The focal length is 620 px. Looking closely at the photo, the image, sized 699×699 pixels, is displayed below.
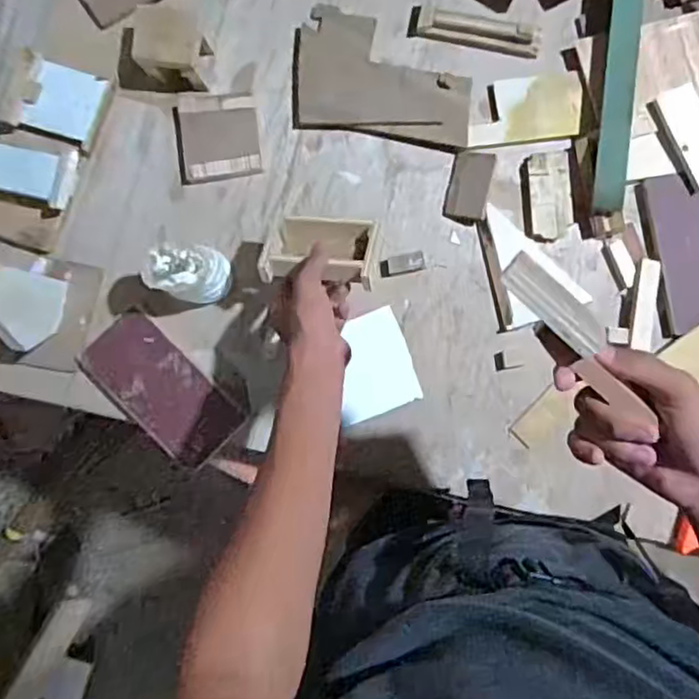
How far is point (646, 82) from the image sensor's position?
0.680m

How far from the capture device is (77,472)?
1.612 meters

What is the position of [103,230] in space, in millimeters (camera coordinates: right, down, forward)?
(-289, -148, 782)

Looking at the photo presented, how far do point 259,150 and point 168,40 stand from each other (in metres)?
0.154

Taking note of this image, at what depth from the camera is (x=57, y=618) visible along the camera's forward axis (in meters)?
1.613

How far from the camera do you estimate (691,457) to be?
390mm

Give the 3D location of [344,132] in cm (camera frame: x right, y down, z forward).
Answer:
(-0.4, -27.1, 75.5)

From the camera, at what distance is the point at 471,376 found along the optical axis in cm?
74.4

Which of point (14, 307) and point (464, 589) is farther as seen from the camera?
point (14, 307)

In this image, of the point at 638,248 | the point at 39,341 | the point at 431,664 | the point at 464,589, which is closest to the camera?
the point at 431,664

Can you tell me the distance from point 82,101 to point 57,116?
3.4 cm

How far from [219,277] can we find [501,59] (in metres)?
0.435

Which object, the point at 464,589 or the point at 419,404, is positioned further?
the point at 419,404

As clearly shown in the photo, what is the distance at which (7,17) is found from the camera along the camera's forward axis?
2.641 ft

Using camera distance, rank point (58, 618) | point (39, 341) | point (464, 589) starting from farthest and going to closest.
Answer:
point (58, 618)
point (39, 341)
point (464, 589)

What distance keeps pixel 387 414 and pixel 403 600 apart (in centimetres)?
29.7

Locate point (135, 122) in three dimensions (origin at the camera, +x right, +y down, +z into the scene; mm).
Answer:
(-258, -283, 779)

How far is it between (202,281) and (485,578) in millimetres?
423

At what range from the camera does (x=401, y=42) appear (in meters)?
0.747

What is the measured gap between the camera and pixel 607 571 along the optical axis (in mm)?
467

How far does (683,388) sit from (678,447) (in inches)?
1.54

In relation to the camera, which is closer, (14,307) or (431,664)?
(431,664)

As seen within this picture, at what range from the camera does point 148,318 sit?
75.8 centimetres
